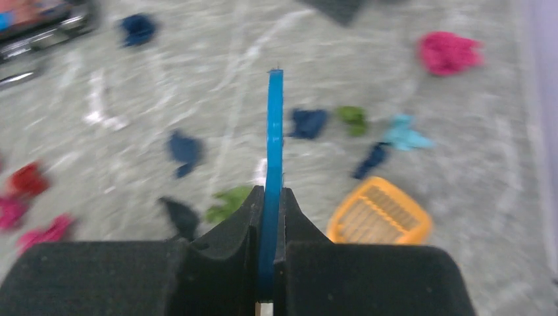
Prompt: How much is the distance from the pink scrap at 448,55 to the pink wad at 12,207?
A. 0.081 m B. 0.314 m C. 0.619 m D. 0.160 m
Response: C

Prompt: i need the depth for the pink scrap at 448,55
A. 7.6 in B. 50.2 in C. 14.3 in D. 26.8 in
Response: C

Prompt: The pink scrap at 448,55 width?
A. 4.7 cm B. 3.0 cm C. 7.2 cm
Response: C

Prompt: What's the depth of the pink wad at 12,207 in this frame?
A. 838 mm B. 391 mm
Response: B

